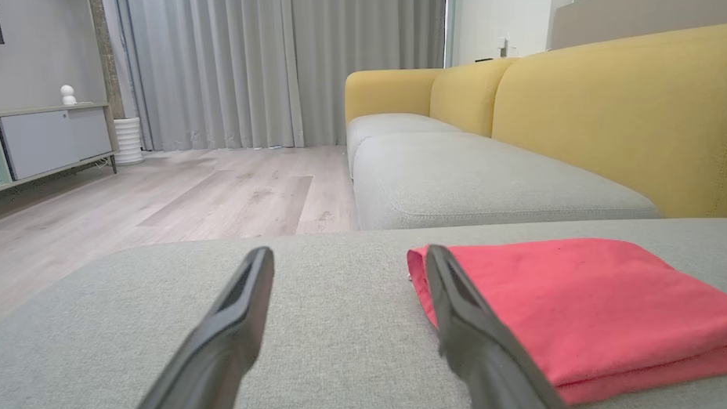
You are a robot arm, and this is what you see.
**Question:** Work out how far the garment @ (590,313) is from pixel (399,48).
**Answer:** 3.661m

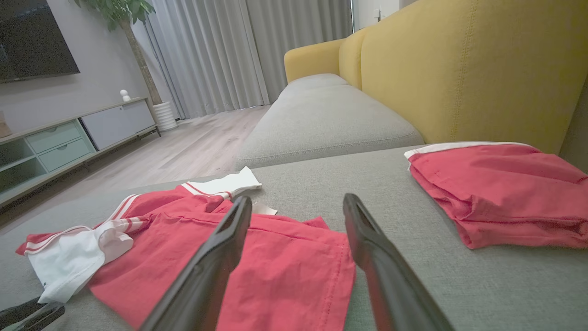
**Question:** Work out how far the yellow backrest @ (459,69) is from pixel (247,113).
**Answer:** 2.988m

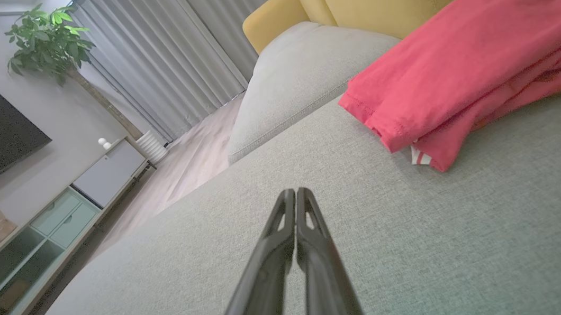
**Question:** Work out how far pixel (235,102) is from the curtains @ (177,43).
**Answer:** 1.070m

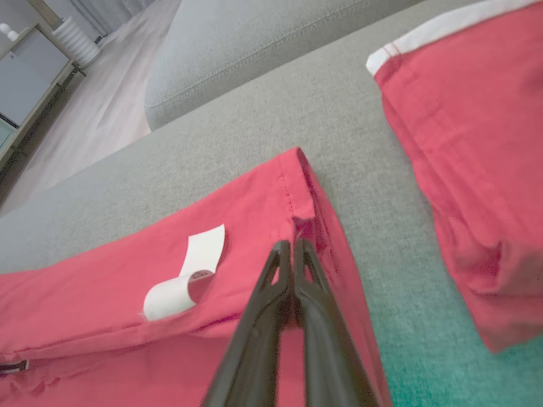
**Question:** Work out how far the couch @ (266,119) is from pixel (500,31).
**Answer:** 0.155m

